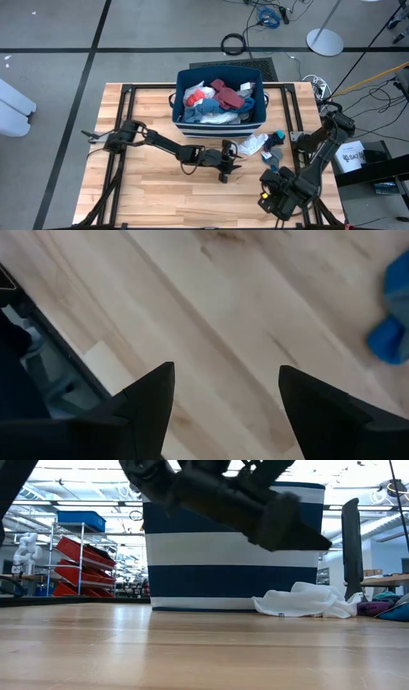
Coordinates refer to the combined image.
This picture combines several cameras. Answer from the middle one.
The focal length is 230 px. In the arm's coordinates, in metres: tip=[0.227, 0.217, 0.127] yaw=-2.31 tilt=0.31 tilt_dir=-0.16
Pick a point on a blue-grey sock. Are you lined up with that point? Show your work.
Blue-grey sock: pixel (404, 317)
Going straight down, the gripper lands at: (239, 339)
Offset right in the image ~ 0.144 m
Offset up in the image ~ 0.024 m
Image right, in the arm's axes = (cos(yaw), sin(yaw)) = (cos(-2.31), sin(-2.31)) = (-0.674, -0.739)
Image up, in the arm's axes = (-sin(yaw), cos(yaw)) = (0.739, -0.674)
Move = offset right * image right + offset up * image up = 0.144 * (-0.674, -0.739) + 0.024 * (0.739, -0.674) = (-0.079, -0.123) m
New position = tip + move = (0.227, 0.217) + (-0.079, -0.123) = (0.148, 0.094) m
Length of the move = sqrt((-0.079)**2 + (-0.123)**2) = 0.146 m
Lined up (within 0.02 m)? 0.146 >= 0.02, so no
